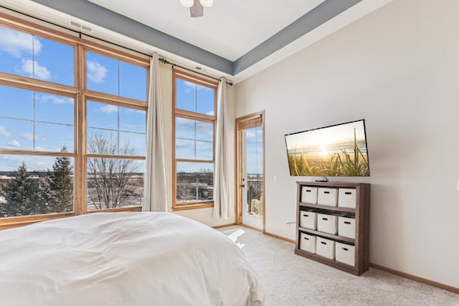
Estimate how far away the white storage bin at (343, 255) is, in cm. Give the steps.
Endpoints: (335, 242), (354, 266)
True span ≈ 36.8 cm
Span in pixels = √((354 - 335)² + (266 - 242)²) = 31 px
Focal length ≈ 220 px
Depth = focal length · true span / span in pixels = 220 · 36.8 / 31 = 261.2 cm
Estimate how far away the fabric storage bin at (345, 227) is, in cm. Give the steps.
Endpoints: (346, 217), (346, 237)
True span ≈ 24.3 cm
Span in pixels = 237 - 217 = 20 px
Depth = focal length · true span / span in pixels = 220 · 24.3 / 20 = 267.3 cm
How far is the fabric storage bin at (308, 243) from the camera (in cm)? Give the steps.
Endpoints: (307, 234), (307, 251)
True span ≈ 24.7 cm
Span in pixels = 251 - 234 = 17 px
Depth = focal length · true span / span in pixels = 220 · 24.7 / 17 = 319.6 cm
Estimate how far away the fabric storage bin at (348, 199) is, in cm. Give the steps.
Endpoints: (346, 188), (346, 207)
True span ≈ 23.6 cm
Span in pixels = 207 - 188 = 19 px
Depth = focal length · true span / span in pixels = 220 · 23.6 / 19 = 273.3 cm
